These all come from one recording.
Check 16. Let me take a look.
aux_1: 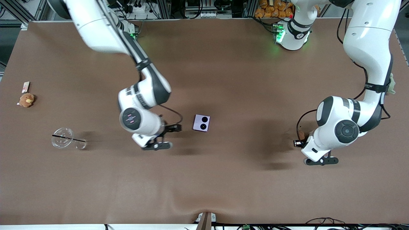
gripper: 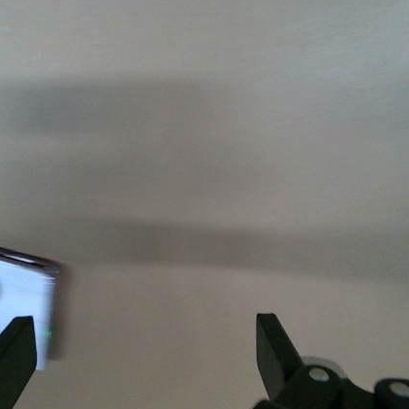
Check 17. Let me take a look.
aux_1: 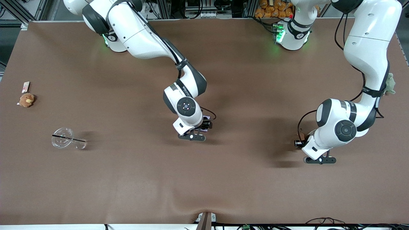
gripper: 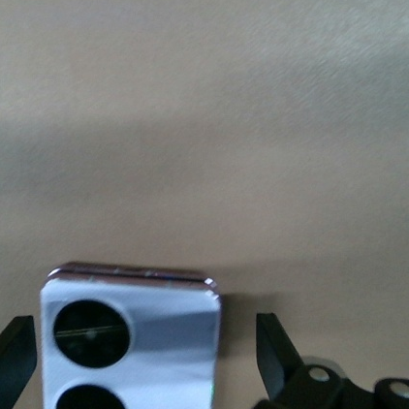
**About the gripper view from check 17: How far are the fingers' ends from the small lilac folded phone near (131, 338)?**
1.1 cm.

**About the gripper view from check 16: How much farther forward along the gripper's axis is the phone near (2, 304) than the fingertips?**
10.1 cm.

